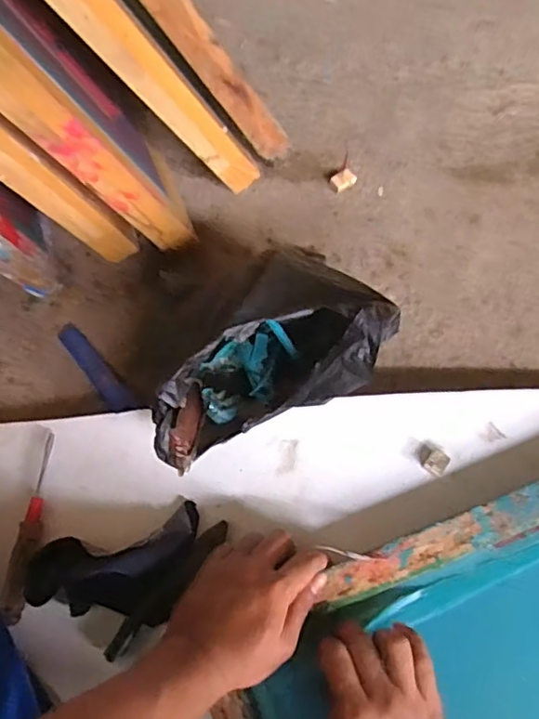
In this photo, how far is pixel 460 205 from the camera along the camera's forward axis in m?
0.689

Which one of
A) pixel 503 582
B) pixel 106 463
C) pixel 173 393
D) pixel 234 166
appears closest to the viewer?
pixel 173 393

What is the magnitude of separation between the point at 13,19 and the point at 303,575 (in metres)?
0.504

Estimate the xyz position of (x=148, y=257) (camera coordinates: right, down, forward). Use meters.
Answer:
(-0.140, -0.117, 0.663)

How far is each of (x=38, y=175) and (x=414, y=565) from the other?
1.588 ft

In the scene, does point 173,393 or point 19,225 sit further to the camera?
point 19,225

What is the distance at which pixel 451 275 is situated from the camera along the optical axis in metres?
0.654

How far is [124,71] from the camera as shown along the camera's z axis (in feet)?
1.596

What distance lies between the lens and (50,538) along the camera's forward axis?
0.538m

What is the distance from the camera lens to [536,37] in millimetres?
775

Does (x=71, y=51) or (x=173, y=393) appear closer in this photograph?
(x=173, y=393)

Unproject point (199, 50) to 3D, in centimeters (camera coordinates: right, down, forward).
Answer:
(-6.3, -28.0, 52.0)

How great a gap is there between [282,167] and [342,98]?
14.0 cm

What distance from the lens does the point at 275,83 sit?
30.00 inches

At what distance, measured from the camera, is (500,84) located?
752 mm

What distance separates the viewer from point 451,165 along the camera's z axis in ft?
2.324

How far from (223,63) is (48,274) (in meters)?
0.285

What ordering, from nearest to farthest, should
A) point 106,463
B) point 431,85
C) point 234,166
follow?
point 106,463 → point 234,166 → point 431,85

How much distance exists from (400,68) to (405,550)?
0.623m

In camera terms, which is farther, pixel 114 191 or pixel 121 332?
pixel 121 332

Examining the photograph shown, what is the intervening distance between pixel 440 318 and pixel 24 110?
1.462 ft

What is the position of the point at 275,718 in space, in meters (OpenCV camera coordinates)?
(0.005, 0.307, 0.491)

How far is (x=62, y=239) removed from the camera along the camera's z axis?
2.269 ft
